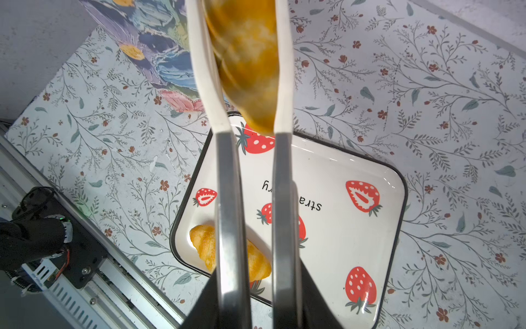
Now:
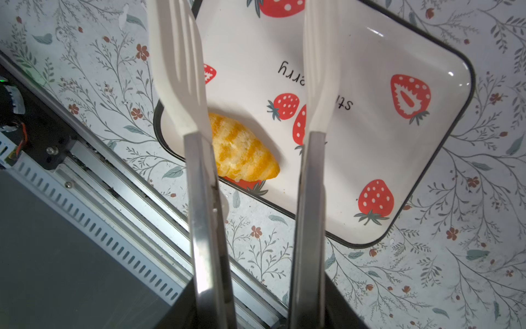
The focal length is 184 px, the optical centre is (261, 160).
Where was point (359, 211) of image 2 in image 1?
[349, 300]
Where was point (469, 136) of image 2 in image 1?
[421, 220]
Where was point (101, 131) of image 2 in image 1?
[127, 248]
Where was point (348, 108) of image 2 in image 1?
[318, 209]
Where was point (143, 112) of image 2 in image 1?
[162, 229]
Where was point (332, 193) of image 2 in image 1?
[321, 284]
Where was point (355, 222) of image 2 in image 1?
[348, 312]
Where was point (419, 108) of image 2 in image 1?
[373, 203]
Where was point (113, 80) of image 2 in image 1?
[141, 207]
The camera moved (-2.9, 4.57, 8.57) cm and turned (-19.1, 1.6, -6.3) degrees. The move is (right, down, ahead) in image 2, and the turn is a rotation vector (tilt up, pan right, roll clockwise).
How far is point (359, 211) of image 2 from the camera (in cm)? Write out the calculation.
In image 1: (349, 300)
Lens distortion: small, but non-square pixels can throw off triangulation
Depth ~ 26.7 cm
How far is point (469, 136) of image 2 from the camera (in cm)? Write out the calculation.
In image 1: (421, 220)
Lens distortion: small
With the camera's turn undone = (421, 220) rotated by (19.1, -1.6, 6.3) degrees = (399, 171)
Shift in x = 399 - 469 = -70 px
Pixels from centre = 399 - 261 = 138 px
Depth = (focal length * move right - pixels from centre * move ahead) / shift = (184 * (-2.9) - 138 * 8.57) / (-70) = (-533.6 - 1182.66) / (-70) = -1716.26 / (-70) = 24.5 cm
